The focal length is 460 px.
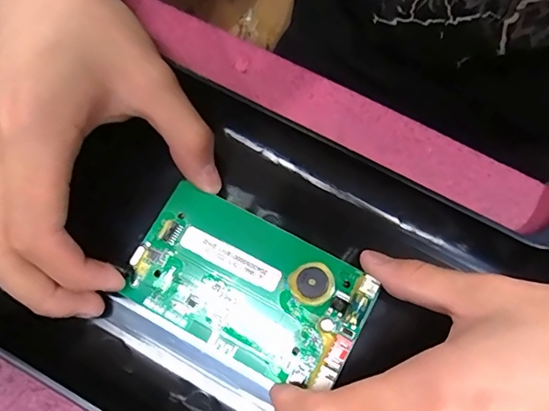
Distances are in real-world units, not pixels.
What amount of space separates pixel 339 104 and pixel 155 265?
0.403 feet

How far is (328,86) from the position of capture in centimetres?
24.5

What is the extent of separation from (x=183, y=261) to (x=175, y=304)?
0.02m

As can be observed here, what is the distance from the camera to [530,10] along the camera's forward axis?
0.27 m

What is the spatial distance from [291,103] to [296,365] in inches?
5.20

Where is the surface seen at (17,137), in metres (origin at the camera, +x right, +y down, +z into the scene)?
(-0.093, -0.025, 0.175)

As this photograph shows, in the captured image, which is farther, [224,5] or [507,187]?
[224,5]

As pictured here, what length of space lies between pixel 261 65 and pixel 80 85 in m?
0.10

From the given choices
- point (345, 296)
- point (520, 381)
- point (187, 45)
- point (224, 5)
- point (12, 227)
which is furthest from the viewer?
point (224, 5)

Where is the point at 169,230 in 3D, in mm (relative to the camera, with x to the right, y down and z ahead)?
(-49, 12, 221)

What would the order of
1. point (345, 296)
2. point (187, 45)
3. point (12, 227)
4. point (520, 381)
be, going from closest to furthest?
point (520, 381) → point (12, 227) → point (345, 296) → point (187, 45)

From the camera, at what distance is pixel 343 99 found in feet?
0.80

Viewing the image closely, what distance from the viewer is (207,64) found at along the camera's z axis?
0.835 ft

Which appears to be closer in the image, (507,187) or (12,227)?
(12,227)

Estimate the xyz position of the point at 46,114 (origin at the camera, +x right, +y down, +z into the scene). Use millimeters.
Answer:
(-84, -34, 178)

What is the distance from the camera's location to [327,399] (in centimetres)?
16.0

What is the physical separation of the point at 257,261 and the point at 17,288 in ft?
0.32

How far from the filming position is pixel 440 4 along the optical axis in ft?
0.99

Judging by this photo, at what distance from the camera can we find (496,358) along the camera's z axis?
0.14 metres

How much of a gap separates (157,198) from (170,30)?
0.09 m

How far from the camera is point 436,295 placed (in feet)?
0.58

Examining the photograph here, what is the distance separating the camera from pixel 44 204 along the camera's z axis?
18.1 centimetres

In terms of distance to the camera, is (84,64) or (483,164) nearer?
(84,64)
